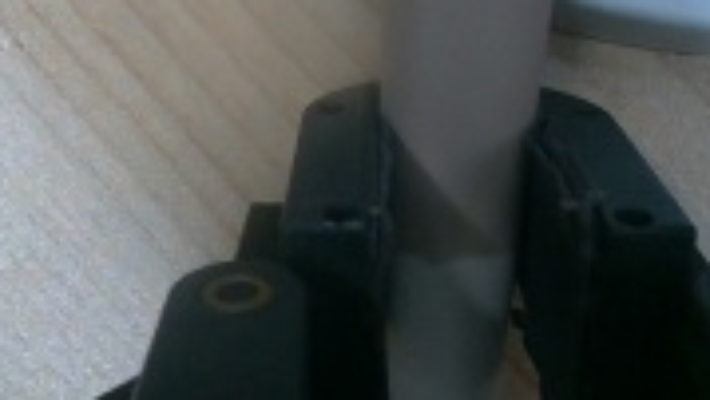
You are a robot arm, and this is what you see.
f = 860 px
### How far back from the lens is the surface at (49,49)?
about 10.8 centimetres

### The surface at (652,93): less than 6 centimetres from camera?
no

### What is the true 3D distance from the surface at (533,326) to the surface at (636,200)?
about 1.9 centimetres

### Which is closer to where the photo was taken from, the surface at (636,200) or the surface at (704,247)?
the surface at (636,200)

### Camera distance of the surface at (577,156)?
about 8.4 centimetres

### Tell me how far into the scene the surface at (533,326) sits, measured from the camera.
about 8.9 centimetres

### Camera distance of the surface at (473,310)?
about 8.9 centimetres

